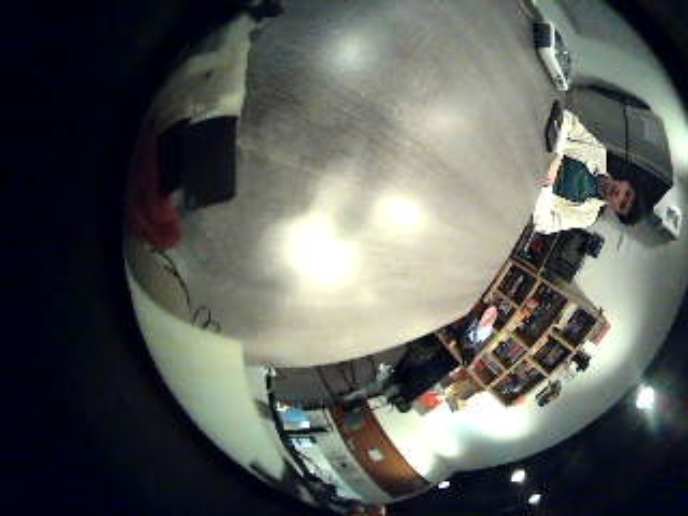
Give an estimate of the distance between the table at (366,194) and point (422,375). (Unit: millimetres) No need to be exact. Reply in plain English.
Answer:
I get 2676 mm.
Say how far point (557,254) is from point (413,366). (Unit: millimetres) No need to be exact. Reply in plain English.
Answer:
Just about 2413 mm.
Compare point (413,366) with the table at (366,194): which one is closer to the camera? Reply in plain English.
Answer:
The table at (366,194) sits closer.
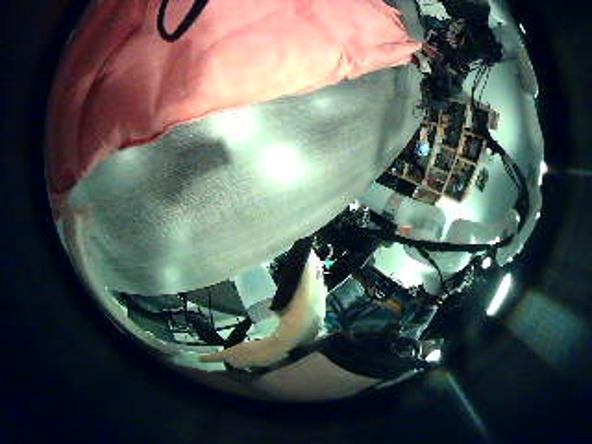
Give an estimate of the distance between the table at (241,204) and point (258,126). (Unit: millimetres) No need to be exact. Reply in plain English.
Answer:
I get 90 mm.
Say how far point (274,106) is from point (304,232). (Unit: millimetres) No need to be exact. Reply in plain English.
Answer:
Just about 218 mm.
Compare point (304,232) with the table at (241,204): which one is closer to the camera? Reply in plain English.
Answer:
The table at (241,204) sits closer.
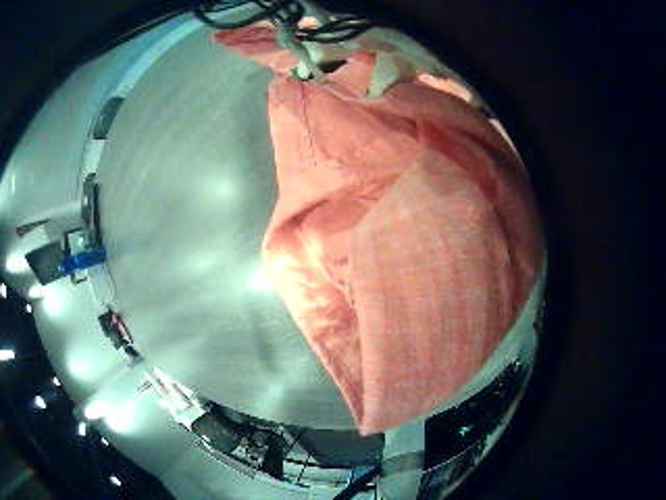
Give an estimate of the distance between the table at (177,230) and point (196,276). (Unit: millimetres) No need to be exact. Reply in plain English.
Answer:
I get 67 mm.
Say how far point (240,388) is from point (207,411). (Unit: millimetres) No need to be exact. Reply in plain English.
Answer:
Just about 1172 mm.
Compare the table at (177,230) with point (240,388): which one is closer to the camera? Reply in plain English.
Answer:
The table at (177,230) sits closer.
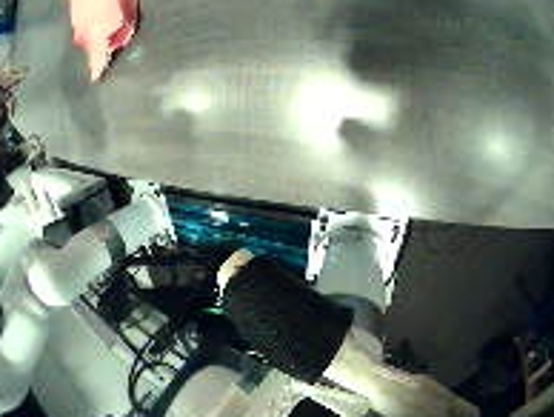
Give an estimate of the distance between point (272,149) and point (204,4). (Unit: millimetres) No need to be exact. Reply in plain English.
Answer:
I get 181 mm.
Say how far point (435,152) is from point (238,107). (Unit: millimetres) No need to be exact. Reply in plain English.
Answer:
Just about 198 mm.
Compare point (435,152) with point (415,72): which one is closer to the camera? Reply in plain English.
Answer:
Point (415,72) sits closer.
